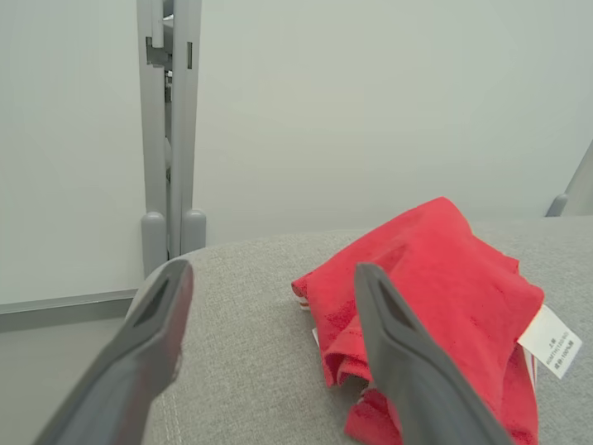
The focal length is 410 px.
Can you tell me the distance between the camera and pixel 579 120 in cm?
87.0

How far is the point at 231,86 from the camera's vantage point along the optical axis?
0.57 m

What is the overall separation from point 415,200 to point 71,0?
652 mm

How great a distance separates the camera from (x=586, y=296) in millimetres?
354

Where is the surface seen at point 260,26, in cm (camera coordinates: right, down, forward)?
(-4.7, -26.3, 54.9)

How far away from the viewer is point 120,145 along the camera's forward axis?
556mm

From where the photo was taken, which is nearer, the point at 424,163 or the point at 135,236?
the point at 135,236

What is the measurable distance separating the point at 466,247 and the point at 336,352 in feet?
0.28

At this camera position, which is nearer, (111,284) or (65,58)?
(65,58)

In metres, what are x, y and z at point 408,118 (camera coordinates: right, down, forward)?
(0.190, -0.175, 0.714)

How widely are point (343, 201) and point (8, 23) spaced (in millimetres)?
558

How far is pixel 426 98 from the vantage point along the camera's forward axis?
70.5cm

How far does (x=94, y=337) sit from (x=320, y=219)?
1.448 feet

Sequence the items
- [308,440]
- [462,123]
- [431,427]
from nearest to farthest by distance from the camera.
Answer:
1. [431,427]
2. [308,440]
3. [462,123]

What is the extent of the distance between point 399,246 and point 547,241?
307 mm

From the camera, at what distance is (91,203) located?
0.58m

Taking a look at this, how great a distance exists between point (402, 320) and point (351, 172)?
652 millimetres

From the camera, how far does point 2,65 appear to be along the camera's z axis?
45.3 centimetres

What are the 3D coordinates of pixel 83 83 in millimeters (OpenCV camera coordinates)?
(-272, -178, 501)

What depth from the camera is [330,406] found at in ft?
0.74

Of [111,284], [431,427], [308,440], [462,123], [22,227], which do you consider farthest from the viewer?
[462,123]

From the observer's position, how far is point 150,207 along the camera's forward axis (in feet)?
2.02

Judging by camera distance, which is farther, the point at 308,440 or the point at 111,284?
the point at 111,284
